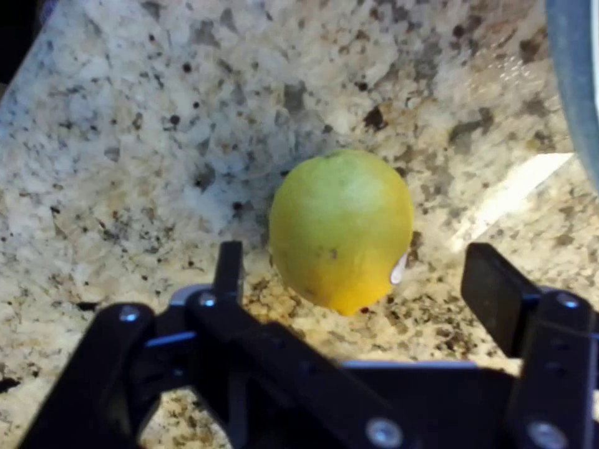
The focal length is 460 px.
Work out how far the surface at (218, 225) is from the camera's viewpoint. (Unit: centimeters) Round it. About 22 cm.
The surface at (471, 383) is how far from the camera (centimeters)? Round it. Around 9 cm.
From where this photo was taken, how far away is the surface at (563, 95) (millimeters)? I'd estimate 106 mm.
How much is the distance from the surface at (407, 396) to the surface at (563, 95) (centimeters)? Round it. Best guess: 7 cm.
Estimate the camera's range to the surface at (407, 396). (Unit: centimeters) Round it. About 9 cm from the camera.
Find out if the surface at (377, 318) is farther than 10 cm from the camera Yes.
